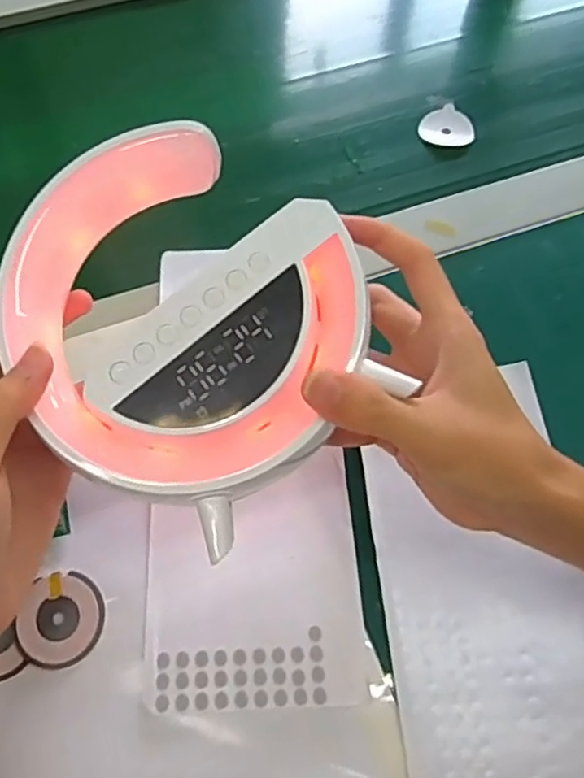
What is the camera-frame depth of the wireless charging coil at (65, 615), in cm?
30.8
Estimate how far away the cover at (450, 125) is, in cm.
49.4
